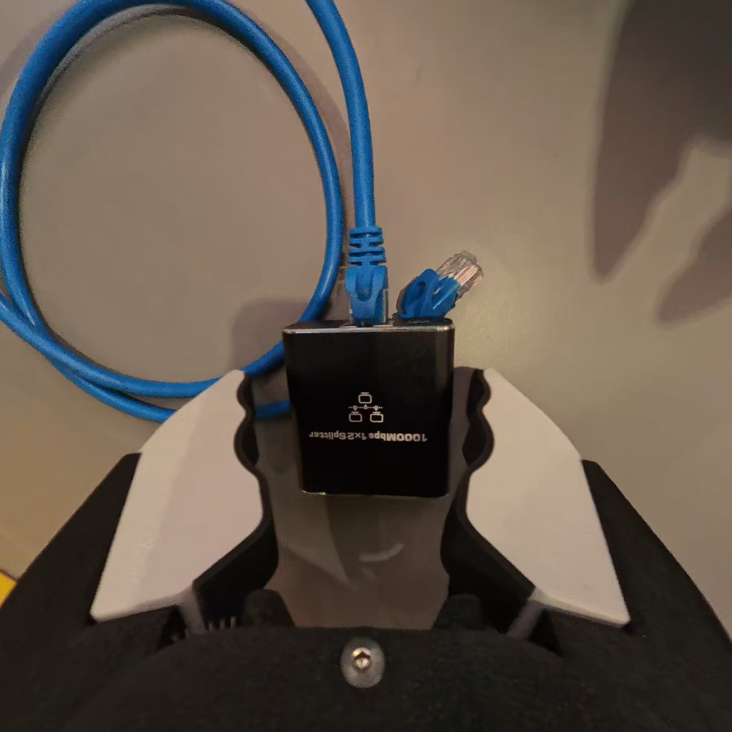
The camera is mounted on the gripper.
How much distance separates the camera from the unheld switch at <370, 408> in inches?
4.6
In three-dimensional space, how far apart are the unheld switch at <370, 408> and the spot at <421, 463> in inches?
1.0
Given the spot at <421, 463> and the spot at <496, 439>, return the one farther from the camera.
spot at <421, 463>
